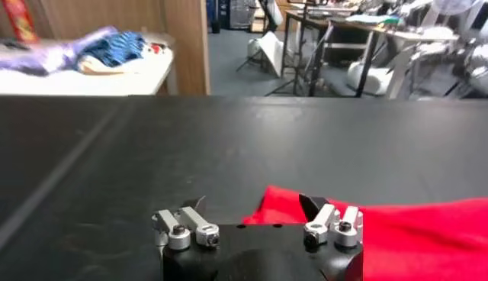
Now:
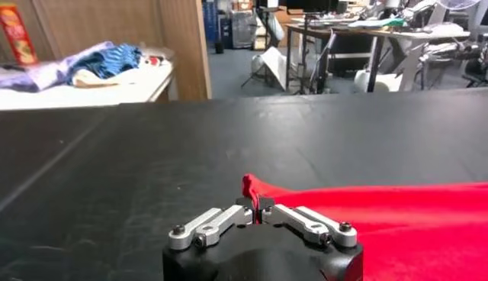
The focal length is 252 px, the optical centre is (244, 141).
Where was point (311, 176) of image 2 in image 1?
[297, 176]
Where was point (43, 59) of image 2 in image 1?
[42, 37]
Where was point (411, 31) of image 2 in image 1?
[405, 31]
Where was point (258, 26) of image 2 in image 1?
[256, 7]
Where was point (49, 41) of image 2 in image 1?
[48, 18]
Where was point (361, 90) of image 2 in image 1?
[353, 83]
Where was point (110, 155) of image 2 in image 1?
[127, 147]
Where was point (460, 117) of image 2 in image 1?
[428, 129]
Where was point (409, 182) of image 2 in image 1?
[374, 186]
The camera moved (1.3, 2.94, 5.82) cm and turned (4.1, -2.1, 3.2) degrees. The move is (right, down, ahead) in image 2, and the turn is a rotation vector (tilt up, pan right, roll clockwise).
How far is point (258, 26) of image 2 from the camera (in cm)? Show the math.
Same point in image 1: (256, 7)
Lens distortion: small
Corrected for the turn = (256, 7) rotated by (-4.1, 2.1, -3.2) degrees = (258, 28)
Disparity in y = 28 - 26 = 2 px, too small to triangulate
Estimated depth ≈ 541.1 cm
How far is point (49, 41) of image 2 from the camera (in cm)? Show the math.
Same point in image 1: (48, 18)
Lens distortion: small
Corrected for the turn = (48, 18) rotated by (-4.1, 2.1, -3.2) degrees = (62, 53)
Disparity in x = 62 - 49 = 13 px
Pixels from centre = 62 - 244 = -182 px
Depth = (focal length * move right - pixels from centre * move ahead) / disparity = (252 * 1.3 - (-182) * 5.82) / 13 = (327.6 - (-1059.24)) / 13 = 1386.84 / 13 = 106.7 cm
